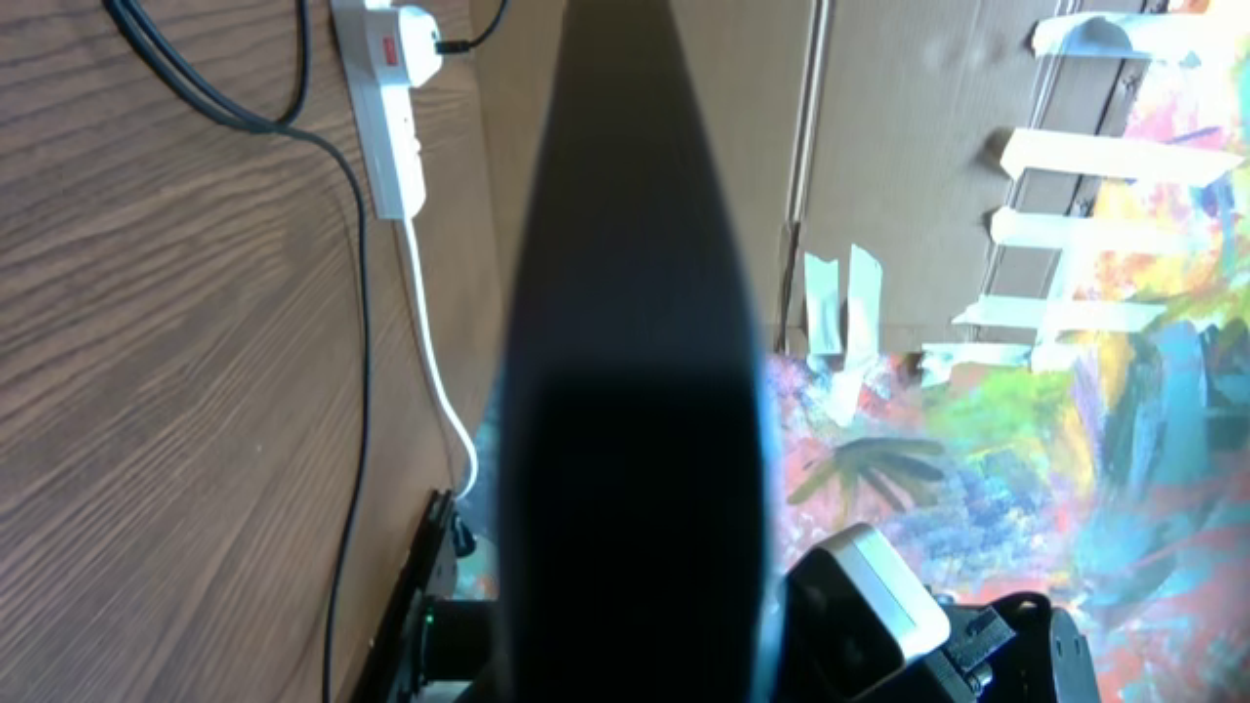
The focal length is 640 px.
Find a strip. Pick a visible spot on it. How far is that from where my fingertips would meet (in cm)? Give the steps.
Where the fingertips would meet: pixel (620, 577), depth ~ 9.5 cm
Strip: pixel (1030, 231), depth ~ 94.8 cm
Forward = object depth - fingertip depth = 94.8 - 9.5 = 85.3 cm
Right of the fingertips ~ 60.8 cm
Down from the fingertips ~ -21.6 cm
Distance = sqrt(forward**2 + right**2 + down**2) = sqrt(85.3**2 + 60.8**2 + (-21.6)**2) = 107.0 cm
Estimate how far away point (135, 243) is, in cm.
25.7
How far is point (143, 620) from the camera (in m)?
0.261
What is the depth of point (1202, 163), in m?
0.897
